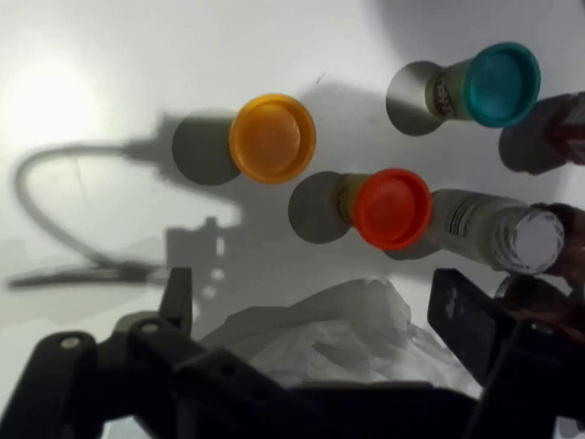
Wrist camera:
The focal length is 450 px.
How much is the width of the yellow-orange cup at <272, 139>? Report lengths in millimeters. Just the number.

50

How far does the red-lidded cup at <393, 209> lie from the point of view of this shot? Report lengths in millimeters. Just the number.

281

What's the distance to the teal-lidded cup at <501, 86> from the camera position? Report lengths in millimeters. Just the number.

282

